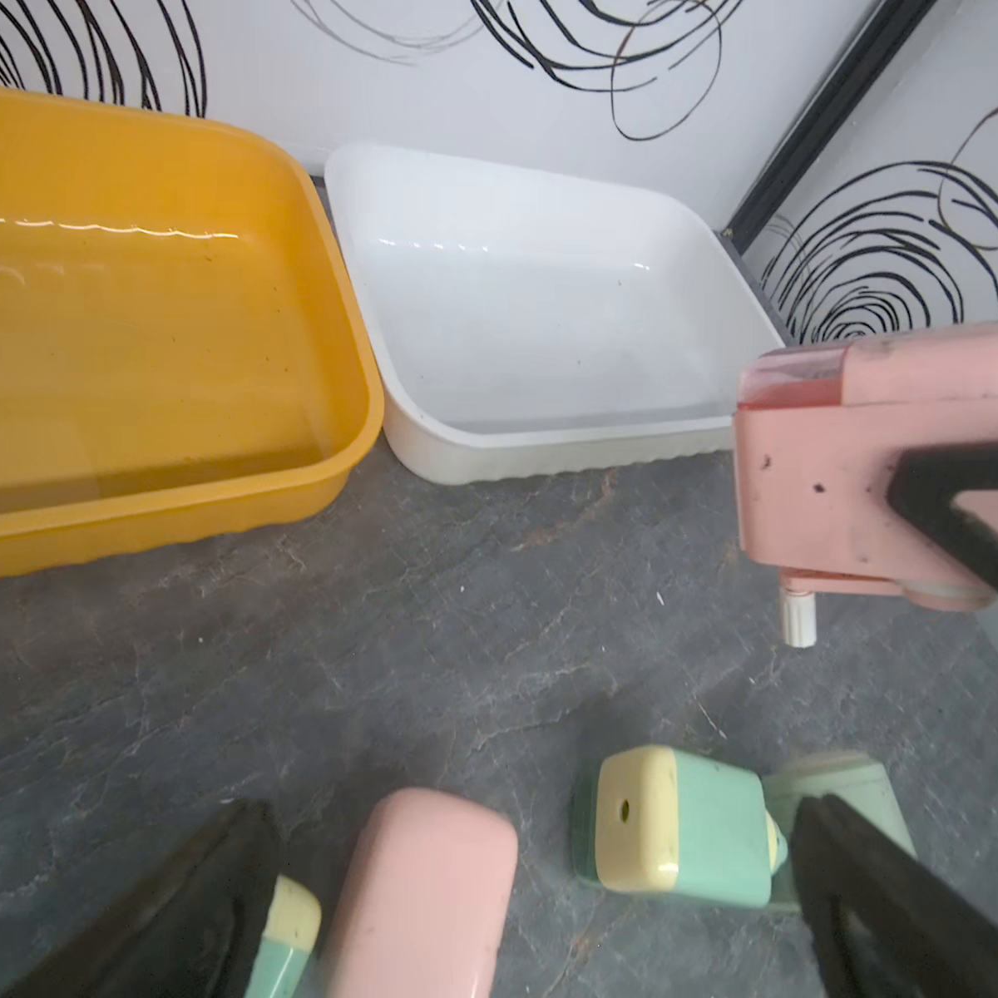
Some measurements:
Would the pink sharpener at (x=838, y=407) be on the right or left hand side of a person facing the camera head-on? Left
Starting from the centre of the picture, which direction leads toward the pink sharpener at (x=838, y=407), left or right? Right
